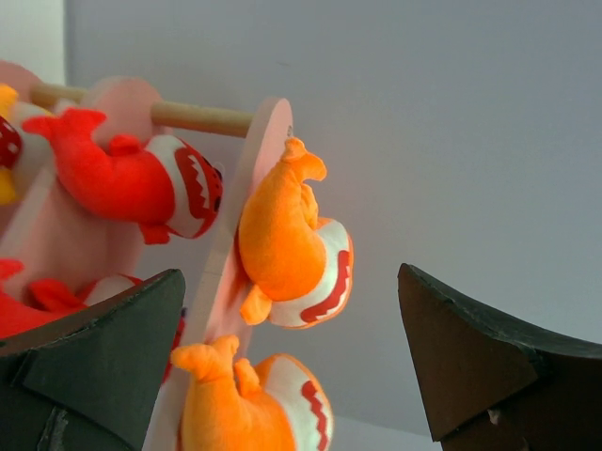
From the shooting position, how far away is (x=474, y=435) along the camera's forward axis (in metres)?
0.084

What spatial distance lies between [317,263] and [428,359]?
0.198 m

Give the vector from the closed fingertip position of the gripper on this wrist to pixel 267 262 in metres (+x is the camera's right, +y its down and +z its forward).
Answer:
(-0.022, 0.007, 0.137)

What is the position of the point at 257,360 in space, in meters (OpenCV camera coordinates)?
(-0.075, 0.218, 0.612)

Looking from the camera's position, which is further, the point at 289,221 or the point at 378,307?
the point at 378,307

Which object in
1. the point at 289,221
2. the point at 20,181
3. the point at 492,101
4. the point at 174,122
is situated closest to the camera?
the point at 289,221

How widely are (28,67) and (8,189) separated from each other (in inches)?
8.58

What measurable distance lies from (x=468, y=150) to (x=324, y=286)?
0.977ft

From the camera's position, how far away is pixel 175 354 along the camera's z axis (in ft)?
0.733

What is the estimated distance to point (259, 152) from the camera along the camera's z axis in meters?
0.316

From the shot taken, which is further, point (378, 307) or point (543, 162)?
point (378, 307)

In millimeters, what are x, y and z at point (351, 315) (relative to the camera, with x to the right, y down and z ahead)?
(74, 132, 565)

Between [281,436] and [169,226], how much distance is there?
22.3 centimetres

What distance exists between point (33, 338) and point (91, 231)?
320 millimetres

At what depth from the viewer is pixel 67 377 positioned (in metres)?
0.076

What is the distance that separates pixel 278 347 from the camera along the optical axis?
602 millimetres

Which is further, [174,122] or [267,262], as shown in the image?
[174,122]

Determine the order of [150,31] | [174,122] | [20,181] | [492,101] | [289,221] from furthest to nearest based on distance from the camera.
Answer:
[150,31] → [492,101] → [174,122] → [20,181] → [289,221]

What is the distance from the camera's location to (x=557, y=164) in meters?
0.467

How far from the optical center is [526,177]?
0.477m

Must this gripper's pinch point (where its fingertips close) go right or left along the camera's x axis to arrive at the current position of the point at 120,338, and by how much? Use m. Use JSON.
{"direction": "left", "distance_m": 0.043}

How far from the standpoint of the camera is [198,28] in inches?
19.82

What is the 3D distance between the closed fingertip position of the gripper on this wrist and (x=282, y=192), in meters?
0.129

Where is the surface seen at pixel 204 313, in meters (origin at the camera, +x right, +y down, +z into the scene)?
(-0.069, 0.060, 0.261)

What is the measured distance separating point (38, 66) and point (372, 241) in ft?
1.690

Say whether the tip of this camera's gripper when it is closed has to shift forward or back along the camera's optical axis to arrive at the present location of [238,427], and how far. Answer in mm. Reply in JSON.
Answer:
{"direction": "forward", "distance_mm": 87}

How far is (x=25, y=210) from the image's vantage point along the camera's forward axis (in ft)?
0.974
